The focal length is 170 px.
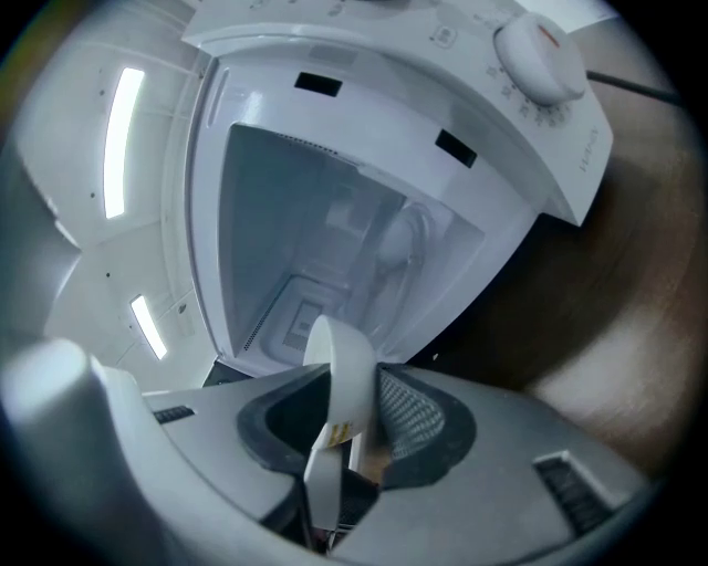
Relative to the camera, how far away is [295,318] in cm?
34.7

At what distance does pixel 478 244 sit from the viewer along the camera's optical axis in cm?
9.7

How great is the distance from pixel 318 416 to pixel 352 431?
36 mm

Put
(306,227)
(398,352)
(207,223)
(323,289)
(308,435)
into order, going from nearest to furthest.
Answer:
(308,435)
(207,223)
(398,352)
(306,227)
(323,289)

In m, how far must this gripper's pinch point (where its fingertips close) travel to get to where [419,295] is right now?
0.087

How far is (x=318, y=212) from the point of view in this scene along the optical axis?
347mm

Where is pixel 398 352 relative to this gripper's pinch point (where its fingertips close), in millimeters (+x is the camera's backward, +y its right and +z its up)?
(-58, 51, -20)

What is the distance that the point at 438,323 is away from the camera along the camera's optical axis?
0.137 metres

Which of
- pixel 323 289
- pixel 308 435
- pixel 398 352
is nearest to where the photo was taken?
pixel 308 435

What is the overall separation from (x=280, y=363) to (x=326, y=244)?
0.273 meters

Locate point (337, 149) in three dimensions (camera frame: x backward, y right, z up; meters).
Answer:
(-0.074, -0.010, 0.069)

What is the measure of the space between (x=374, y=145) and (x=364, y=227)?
0.303 m

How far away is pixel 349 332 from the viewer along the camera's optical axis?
0.114 meters

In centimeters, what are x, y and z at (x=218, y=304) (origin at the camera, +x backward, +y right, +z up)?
(-14.3, -14.2, -2.3)

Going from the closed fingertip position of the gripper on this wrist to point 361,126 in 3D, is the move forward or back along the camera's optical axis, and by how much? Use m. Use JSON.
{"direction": "back", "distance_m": 0.041}

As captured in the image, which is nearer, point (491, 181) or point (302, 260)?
point (491, 181)

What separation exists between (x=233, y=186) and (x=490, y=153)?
16.2 centimetres

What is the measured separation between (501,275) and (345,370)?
143mm

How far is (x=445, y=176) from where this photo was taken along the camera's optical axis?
0.248ft

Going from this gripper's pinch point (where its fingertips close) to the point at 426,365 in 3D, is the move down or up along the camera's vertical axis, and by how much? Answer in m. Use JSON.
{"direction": "down", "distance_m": 0.039}

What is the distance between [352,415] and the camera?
0.299ft

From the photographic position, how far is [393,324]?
0.172 m

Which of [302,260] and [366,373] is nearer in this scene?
[366,373]

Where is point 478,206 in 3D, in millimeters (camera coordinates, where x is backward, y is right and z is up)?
(-81, 73, 45)

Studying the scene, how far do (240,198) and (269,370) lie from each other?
0.232 meters

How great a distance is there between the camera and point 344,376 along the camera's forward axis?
0.096 metres

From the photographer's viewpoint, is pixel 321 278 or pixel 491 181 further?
pixel 321 278
